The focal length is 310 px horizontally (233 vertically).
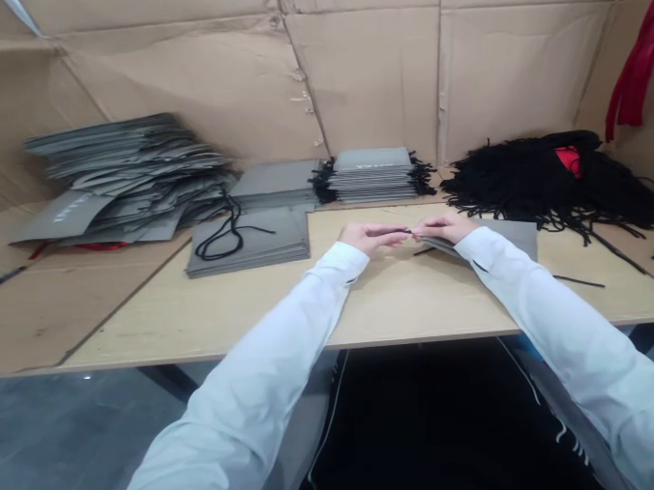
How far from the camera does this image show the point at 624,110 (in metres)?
0.41

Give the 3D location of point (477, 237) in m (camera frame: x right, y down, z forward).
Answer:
(0.186, -0.009, 0.356)

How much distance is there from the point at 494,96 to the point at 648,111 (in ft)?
0.96

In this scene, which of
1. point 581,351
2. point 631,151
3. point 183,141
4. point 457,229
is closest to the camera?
point 581,351

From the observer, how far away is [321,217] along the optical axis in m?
0.62

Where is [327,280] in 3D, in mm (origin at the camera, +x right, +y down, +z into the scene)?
(4, 54, 378)

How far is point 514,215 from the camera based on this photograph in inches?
18.73

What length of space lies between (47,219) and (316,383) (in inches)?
22.89

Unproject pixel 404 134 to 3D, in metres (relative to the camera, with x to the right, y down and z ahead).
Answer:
(0.186, -0.359, 0.689)

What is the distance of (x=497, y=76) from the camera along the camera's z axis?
0.54m

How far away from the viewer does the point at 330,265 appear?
38.8 centimetres

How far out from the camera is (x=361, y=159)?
0.71 metres

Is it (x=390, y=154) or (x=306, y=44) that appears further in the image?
(x=390, y=154)

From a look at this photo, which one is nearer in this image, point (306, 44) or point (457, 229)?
point (457, 229)

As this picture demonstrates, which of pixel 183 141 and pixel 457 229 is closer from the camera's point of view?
pixel 457 229

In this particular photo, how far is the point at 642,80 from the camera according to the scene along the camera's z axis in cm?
35.8

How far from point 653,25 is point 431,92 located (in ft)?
1.26

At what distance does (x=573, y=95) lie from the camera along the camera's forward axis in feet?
1.73

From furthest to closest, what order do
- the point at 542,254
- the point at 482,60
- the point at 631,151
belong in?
1. the point at 482,60
2. the point at 631,151
3. the point at 542,254

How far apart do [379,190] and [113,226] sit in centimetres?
47.3

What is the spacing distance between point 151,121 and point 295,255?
0.45 m

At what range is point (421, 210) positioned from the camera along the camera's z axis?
57.5 centimetres

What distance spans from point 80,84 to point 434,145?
762 mm
